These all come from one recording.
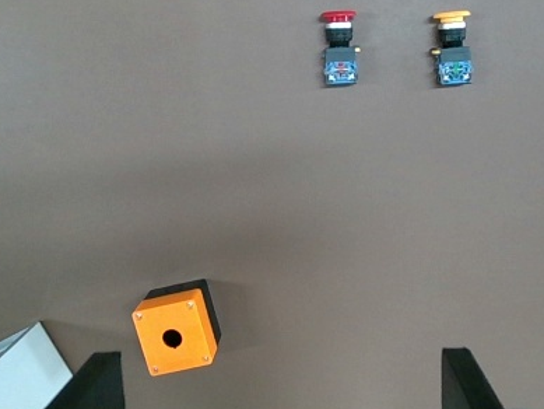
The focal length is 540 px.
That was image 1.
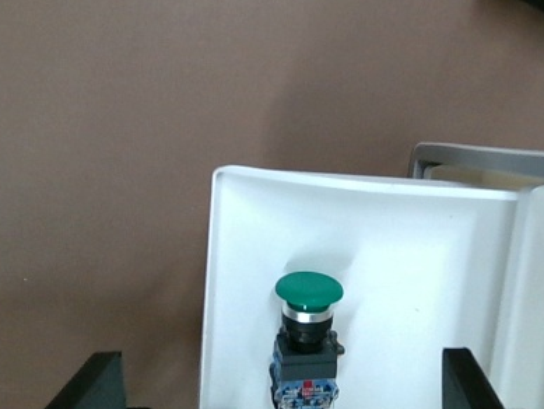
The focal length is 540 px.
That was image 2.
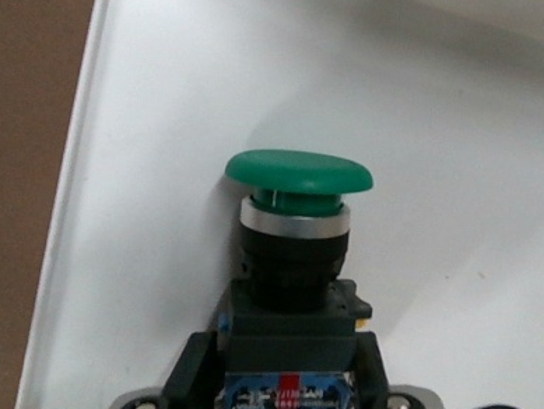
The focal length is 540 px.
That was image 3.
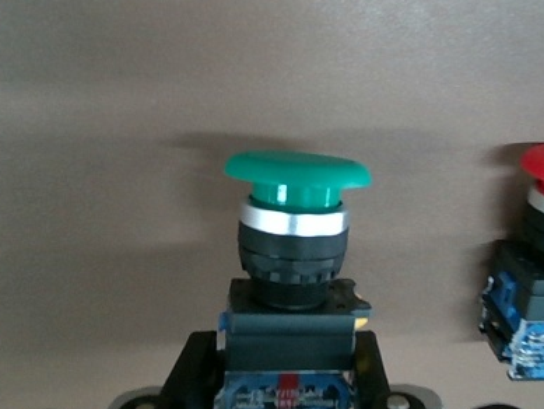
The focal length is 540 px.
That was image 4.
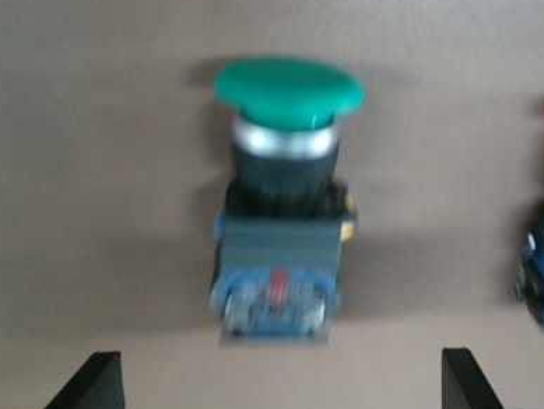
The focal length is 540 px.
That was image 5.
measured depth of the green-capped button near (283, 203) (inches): 5.7
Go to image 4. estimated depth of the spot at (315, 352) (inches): 5.6
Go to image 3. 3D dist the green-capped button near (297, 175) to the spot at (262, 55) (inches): 1.9
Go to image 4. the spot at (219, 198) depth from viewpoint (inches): 7.0
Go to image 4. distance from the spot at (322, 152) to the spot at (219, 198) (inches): 1.4
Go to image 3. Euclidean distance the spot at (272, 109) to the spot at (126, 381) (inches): 3.7
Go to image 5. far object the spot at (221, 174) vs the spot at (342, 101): spot at (221, 174)
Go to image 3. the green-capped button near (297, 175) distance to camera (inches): 5.1
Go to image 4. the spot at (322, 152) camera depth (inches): 6.9
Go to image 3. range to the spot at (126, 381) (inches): 6.8
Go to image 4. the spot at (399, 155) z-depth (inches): 6.9
